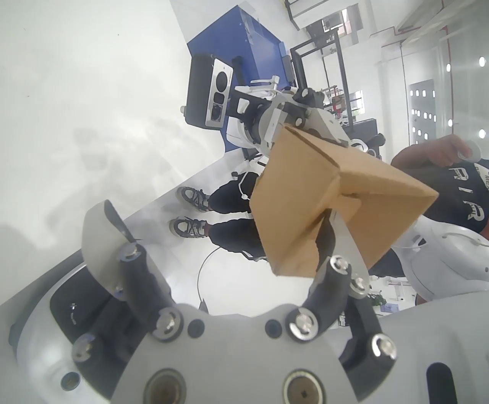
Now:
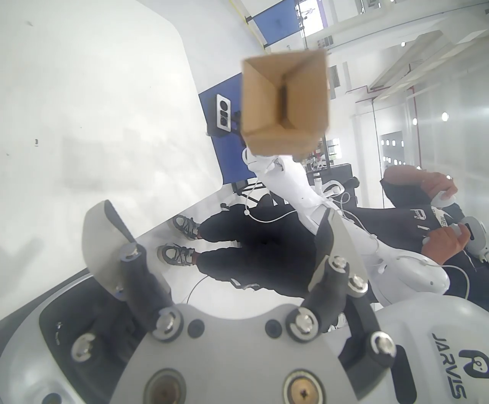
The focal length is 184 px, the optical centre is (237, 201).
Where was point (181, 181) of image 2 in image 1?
[171, 151]
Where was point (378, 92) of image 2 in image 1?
[407, 33]
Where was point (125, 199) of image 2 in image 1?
[98, 180]
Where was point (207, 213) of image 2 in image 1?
[216, 182]
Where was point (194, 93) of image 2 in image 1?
[180, 38]
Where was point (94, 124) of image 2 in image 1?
[44, 89]
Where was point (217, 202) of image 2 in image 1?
[228, 171]
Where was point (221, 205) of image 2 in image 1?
[232, 174]
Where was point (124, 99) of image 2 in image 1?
[83, 52]
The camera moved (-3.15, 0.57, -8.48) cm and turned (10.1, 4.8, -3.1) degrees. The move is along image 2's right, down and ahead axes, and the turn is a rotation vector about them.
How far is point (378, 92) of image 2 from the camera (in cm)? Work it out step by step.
Match in image 1: (407, 33)
Lens distortion: too large to triangulate
Depth by eye ≈ 597.0 cm
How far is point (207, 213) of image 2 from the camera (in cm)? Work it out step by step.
Match in image 1: (216, 182)
Lens distortion: small
Corrected for the turn = (216, 182) rotated by (-10.1, -4.8, 3.1) degrees = (200, 213)
Parallax in x = 200 − 207 = -7 px, too small to triangulate
Depth by eye ≈ 176.4 cm
